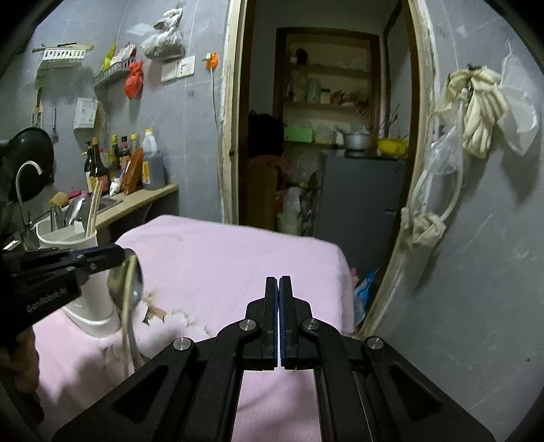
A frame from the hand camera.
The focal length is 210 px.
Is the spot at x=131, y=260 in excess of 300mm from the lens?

No.

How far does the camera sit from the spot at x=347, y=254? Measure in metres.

1.163m.

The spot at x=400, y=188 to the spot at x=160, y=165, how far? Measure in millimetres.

1159mm.

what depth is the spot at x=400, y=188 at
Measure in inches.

37.7in.

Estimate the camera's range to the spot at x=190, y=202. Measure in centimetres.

82.9cm.

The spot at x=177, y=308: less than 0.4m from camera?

Yes.

